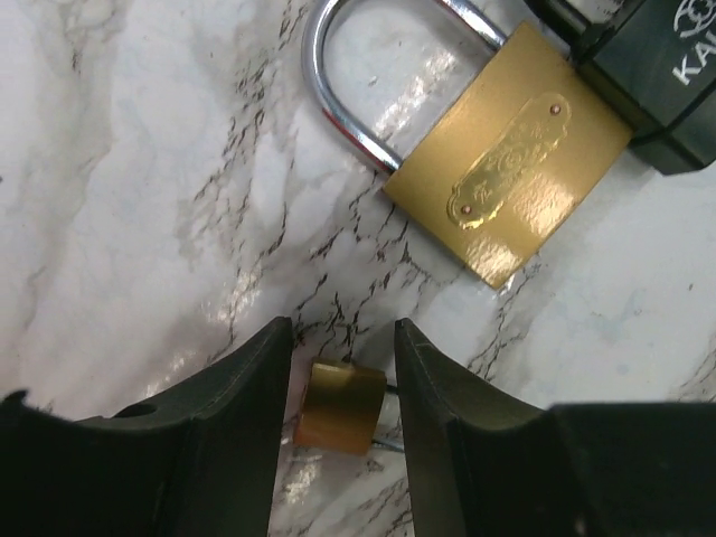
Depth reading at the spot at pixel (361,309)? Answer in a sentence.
It's about 15.4 centimetres away.
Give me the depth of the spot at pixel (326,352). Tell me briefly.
About 15.6 centimetres.
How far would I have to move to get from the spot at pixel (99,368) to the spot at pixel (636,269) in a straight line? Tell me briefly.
~19.5 centimetres
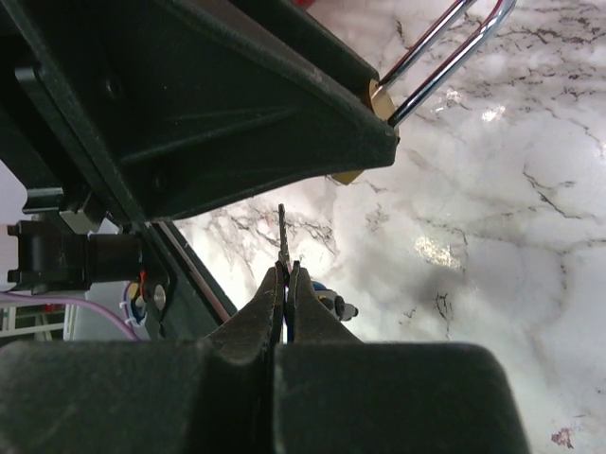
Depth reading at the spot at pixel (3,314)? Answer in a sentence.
It's about 206.4 centimetres away.
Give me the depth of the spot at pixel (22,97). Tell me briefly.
About 8.1 centimetres.
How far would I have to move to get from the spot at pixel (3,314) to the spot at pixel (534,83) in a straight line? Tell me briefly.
~267.5 centimetres
